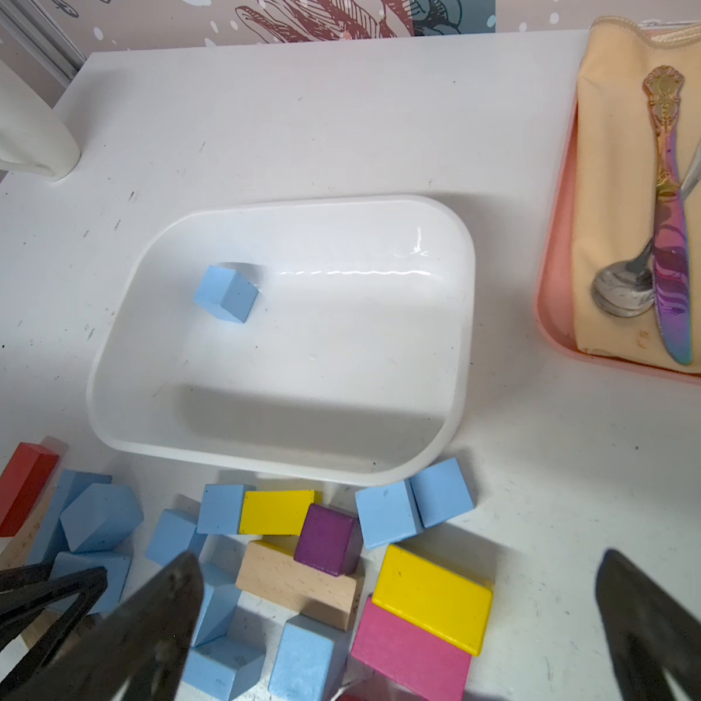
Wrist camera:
> Is the long blue building block at (49,541) leftward or rightward of the gripper?
left
> remaining fingertip advance to the white dish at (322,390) (inches)? Round it.
7 in
> Is the gripper going to be short of the purple block at (330,544) even after moving 7 in in the direction it points?
nope
> What about the pink block at (396,648), within 3 in of the jaw tips?
nope
> Measured only along the gripper's pointing direction, how far away from the fingertips is the blue cube at (225,293) (inches)? Round it.
9 in
> Relative to where the hand is now, is the white dish left or right?
left
